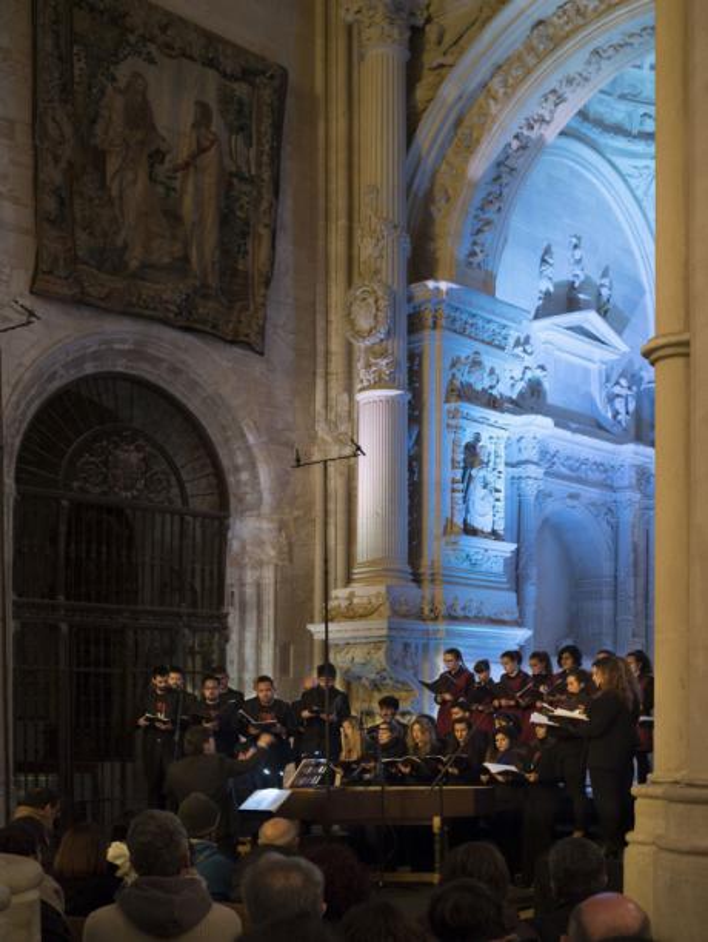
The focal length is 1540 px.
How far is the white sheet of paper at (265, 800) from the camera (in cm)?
1175.0
